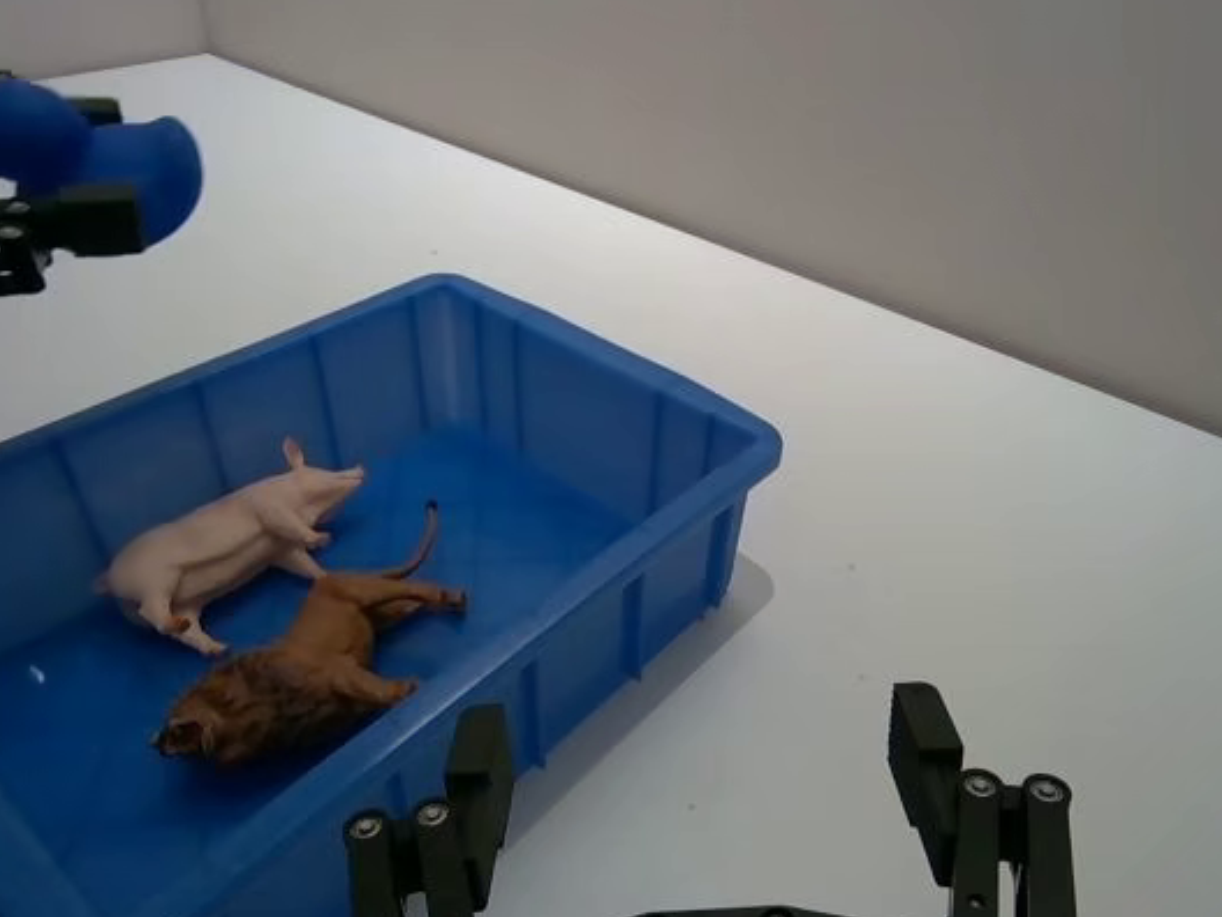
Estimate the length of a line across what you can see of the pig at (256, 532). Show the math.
Actual span ≈ 8.4 cm
Opposite edges: (141, 624), (335, 471)
Span in the image = √((335 − 141)² + (624 − 471)²) = 247 px
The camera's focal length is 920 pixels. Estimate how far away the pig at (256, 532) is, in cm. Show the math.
Distance from the camera = focal length × actual span / span in the image = 920 × 8.4 / 247 = 31.3 cm
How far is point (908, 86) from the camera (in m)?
0.489
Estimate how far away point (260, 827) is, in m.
0.190
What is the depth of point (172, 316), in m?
0.476
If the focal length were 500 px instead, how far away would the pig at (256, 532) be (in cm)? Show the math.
Distance from the camera = focal length × actual span / span in the image = 500 × 8.4 / 247 = 17.0 cm
